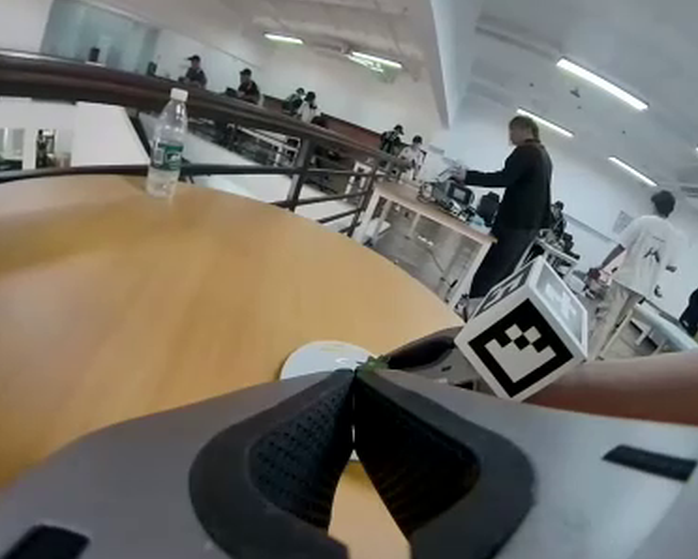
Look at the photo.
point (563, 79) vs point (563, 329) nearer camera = point (563, 329)
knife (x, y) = not in this picture
